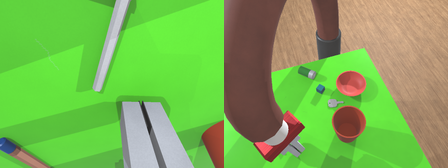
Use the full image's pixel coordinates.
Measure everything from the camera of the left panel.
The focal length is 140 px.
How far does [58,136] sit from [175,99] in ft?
0.353

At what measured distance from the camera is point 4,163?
0.482ft

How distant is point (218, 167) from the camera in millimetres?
138

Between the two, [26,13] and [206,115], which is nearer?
[26,13]

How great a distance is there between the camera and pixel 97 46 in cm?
7.5

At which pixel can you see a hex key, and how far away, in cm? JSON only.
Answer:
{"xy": [110, 42], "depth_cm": 6.8}

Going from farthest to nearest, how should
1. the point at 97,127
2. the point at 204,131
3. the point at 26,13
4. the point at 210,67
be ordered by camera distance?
the point at 204,131, the point at 97,127, the point at 210,67, the point at 26,13

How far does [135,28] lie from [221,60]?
0.067m

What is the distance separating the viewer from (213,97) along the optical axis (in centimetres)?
11.8

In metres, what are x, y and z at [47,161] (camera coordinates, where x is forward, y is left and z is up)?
(0.157, 0.074, -0.088)

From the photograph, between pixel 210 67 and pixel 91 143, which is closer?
pixel 210 67

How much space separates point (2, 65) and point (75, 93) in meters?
0.043

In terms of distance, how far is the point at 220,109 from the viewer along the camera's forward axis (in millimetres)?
132

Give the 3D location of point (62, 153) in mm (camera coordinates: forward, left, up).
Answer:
(149, 54, -75)

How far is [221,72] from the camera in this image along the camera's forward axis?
100 mm

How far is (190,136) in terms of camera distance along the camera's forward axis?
0.531ft

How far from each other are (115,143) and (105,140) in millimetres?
14

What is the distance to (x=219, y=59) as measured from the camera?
0.092 metres
